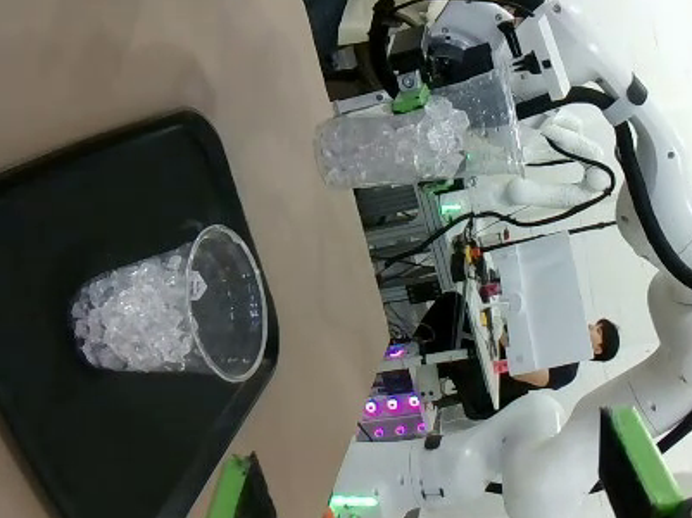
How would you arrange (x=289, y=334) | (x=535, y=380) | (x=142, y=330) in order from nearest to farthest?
(x=142, y=330), (x=289, y=334), (x=535, y=380)

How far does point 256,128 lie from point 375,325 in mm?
426

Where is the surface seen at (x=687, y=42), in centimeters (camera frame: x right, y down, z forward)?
(206.7, -136.9, 327.4)

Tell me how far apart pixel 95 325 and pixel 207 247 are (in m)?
0.09

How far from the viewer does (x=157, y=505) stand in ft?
1.39

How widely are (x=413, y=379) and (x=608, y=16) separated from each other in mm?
2487

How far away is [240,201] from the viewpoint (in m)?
0.60

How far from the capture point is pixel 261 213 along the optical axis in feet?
2.21

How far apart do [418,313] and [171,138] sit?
281.6 centimetres

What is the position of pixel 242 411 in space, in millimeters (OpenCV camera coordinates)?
(-95, 136, 546)

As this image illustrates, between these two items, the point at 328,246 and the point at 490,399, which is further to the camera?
the point at 490,399

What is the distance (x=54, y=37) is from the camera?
15.27 inches

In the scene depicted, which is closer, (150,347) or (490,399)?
(150,347)

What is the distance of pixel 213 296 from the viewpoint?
402 mm

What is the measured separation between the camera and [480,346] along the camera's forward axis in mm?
2722

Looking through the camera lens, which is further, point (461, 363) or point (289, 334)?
point (461, 363)

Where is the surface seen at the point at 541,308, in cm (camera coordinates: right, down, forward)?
(86.4, 21.8, 266.3)

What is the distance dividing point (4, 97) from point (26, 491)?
23.5cm

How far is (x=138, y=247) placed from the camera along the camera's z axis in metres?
0.46

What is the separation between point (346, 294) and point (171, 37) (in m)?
0.46

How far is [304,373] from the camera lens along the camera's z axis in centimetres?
71.2

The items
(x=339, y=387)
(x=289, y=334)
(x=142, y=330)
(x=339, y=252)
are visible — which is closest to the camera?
(x=142, y=330)

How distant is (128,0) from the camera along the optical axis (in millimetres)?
473
